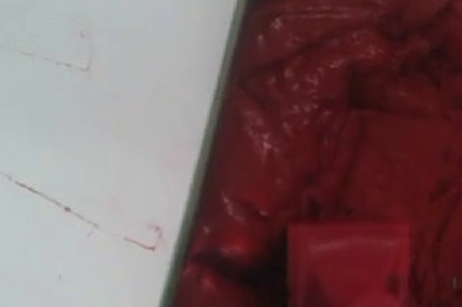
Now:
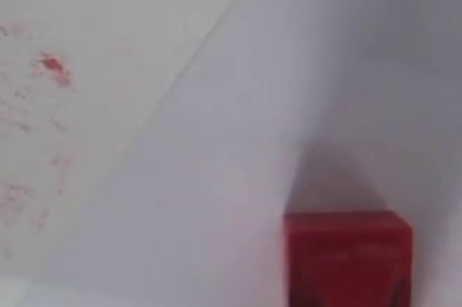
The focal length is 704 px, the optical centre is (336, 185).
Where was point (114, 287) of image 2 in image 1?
out of view
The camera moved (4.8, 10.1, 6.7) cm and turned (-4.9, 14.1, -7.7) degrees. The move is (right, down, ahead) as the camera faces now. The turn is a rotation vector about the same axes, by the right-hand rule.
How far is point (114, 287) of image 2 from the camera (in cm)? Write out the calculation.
In image 1: out of view, so can't triangulate
Depth ≈ 13.2 cm
